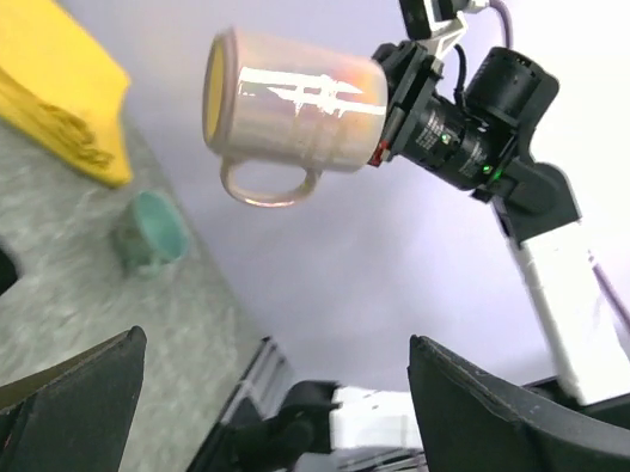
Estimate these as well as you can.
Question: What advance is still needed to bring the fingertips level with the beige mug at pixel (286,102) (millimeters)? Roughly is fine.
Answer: 213

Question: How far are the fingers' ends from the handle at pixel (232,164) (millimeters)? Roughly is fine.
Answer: 239

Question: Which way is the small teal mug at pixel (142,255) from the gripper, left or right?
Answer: left

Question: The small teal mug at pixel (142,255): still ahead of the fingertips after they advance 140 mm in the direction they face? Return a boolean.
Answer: True

